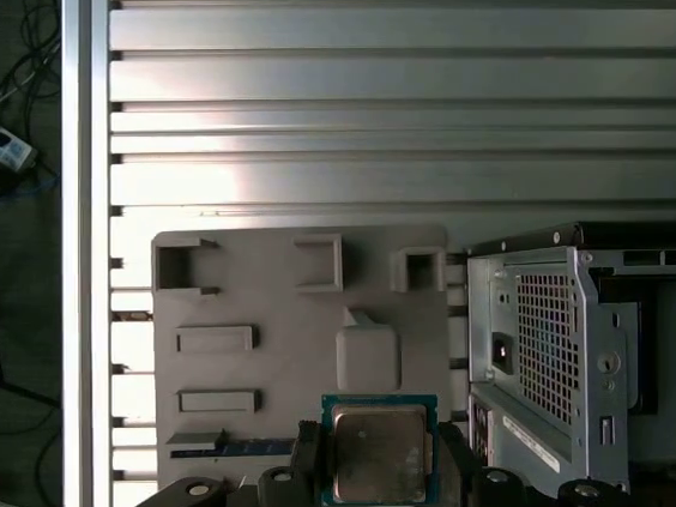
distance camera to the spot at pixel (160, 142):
36.5 centimetres
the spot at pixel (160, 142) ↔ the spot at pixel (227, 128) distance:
5.2 centimetres
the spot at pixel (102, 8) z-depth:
36.8 centimetres
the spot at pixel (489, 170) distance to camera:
36.3 centimetres
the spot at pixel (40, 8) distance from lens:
122.2 centimetres
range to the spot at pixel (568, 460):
19.8 centimetres
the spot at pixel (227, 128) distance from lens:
36.5 centimetres
